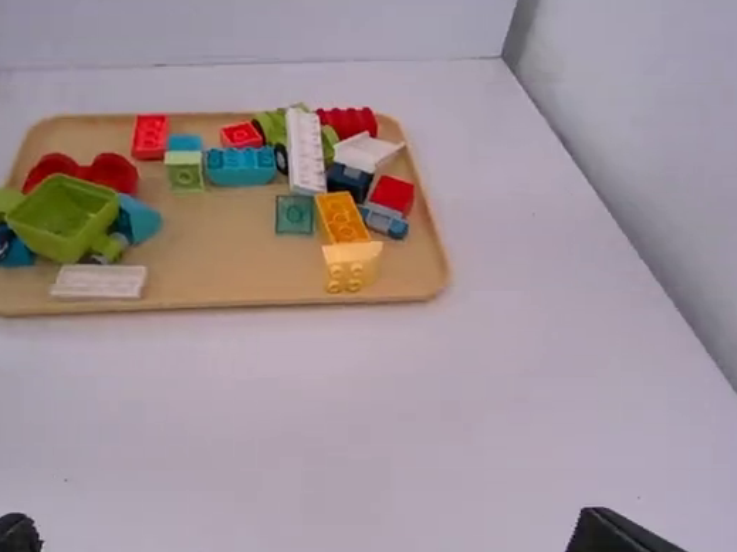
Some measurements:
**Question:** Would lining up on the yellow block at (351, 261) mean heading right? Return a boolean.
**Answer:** true

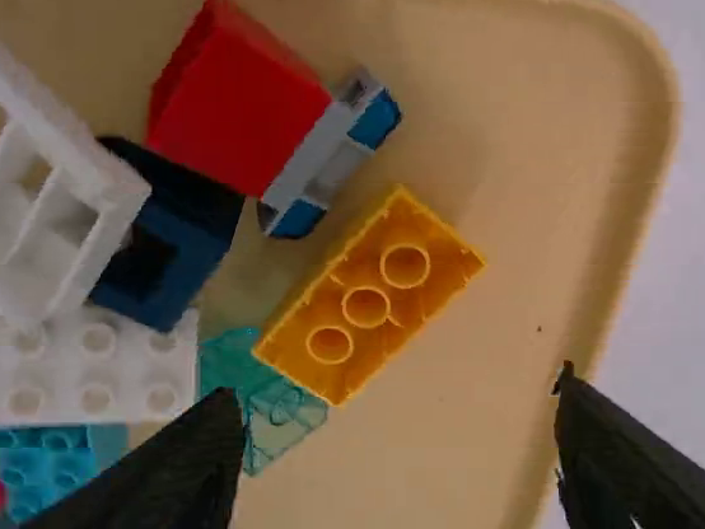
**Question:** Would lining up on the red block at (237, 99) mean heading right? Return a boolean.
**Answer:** false

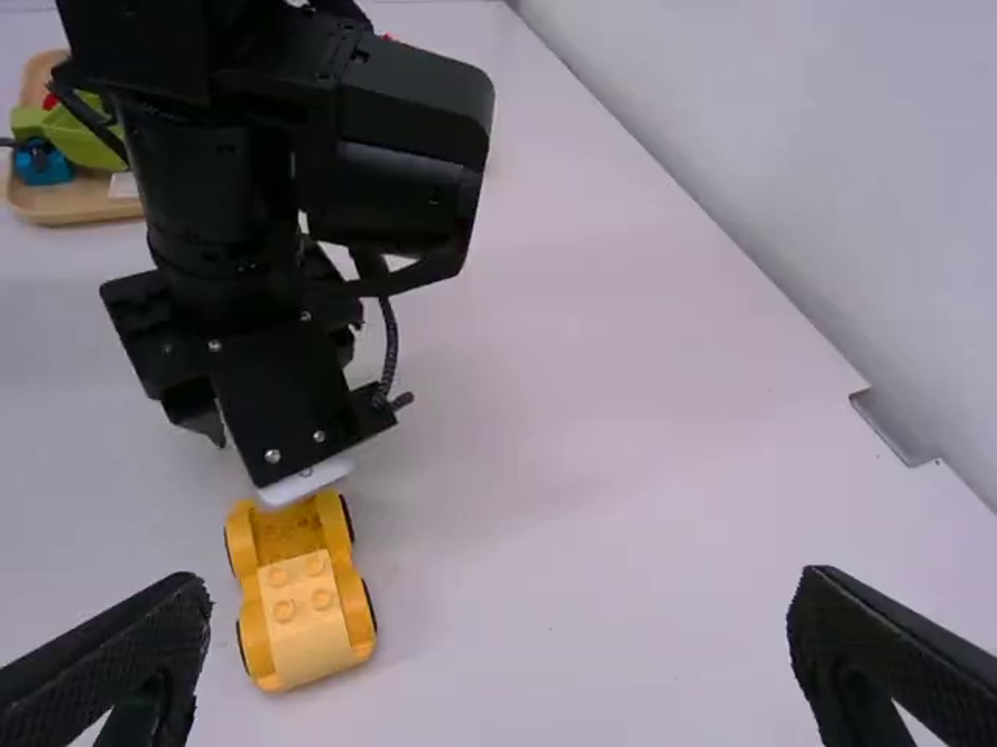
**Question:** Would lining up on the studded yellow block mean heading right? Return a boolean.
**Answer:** false

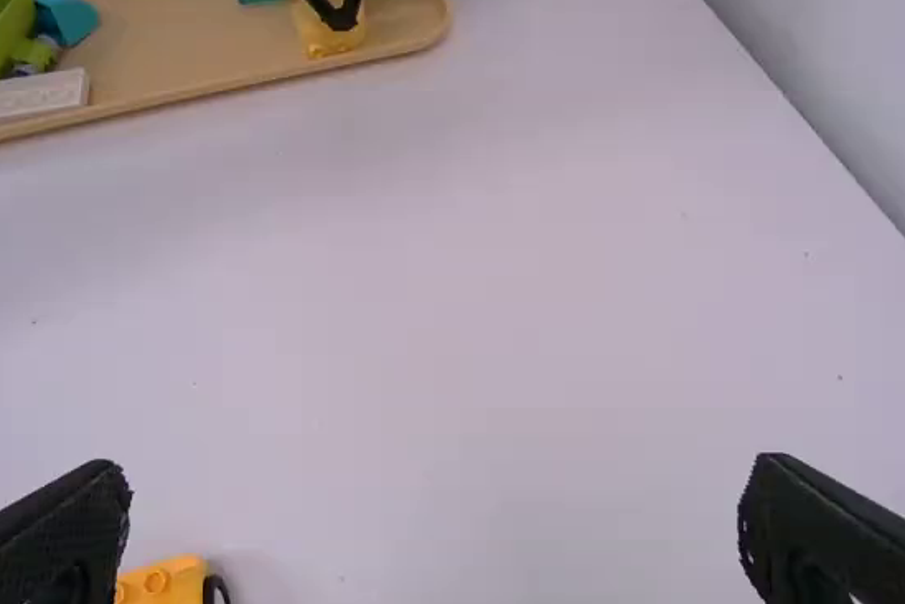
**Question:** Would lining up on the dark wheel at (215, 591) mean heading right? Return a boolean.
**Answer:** false

